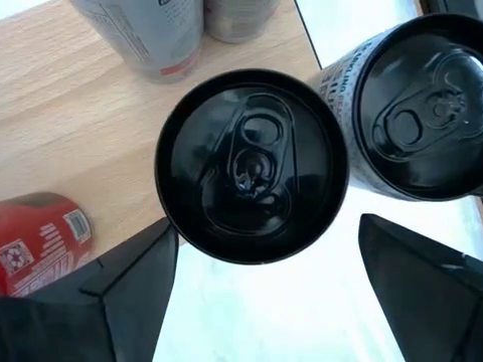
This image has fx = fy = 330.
<question>With a reach of 20 centimeters from the fingertips, would the gripper be unable to touch the silver can at (x=151, y=29) without moving the arm?</question>
<answer>No.</answer>
<question>In this image, which way should the gripper move vertically to get closer to the black-topped can at (x=252, y=167)? Answer up or down.</question>
<answer>up</answer>
<question>With respect to the silver can at (x=151, y=29), is the black-topped can at (x=252, y=167) on the right or the left as seen in the photo?</question>
<answer>right</answer>
